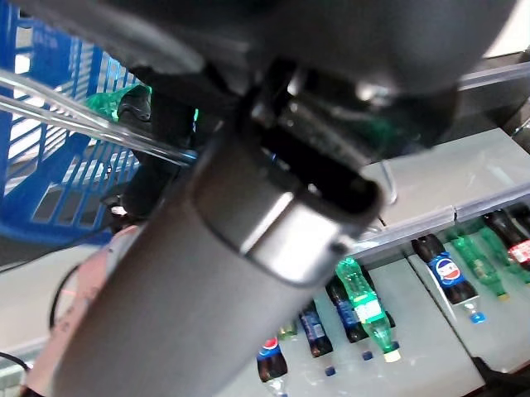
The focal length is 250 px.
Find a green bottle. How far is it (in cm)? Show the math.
Pixel: (363, 298)
Edge pixels: (358, 315), (379, 305)
Span in pixels = sqrt((379 - 358)^2 + (315 - 305)^2) = 23 px
Actual span ≈ 5.2 cm
Distance from the camera = focal length * actual span / span in pixels = 250 * 5.2 / 23 = 56.5 cm
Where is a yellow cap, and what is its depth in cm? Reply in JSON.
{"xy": [392, 356], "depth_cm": 50.8}
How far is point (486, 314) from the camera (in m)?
0.710
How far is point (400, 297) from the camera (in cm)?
76.2
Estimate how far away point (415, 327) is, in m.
0.718
